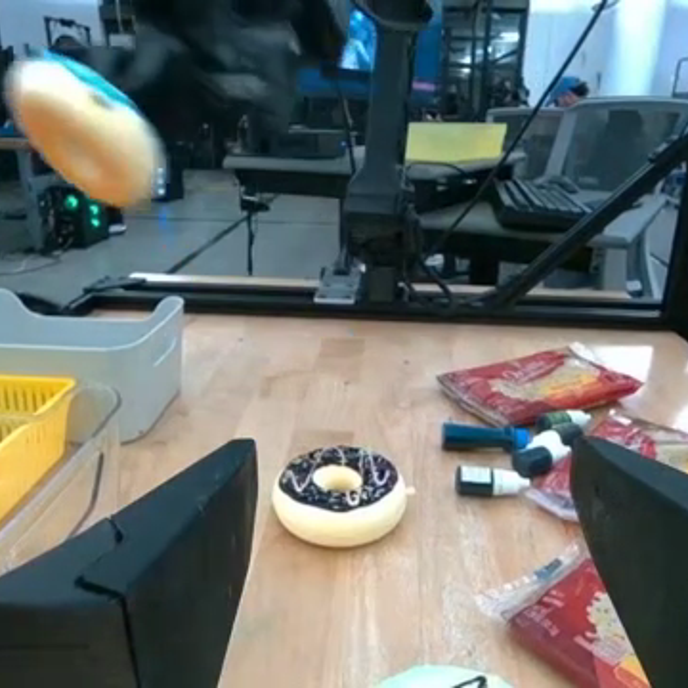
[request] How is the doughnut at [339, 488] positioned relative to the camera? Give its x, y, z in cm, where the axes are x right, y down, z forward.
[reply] (-1.0, 8.8, 39.5)
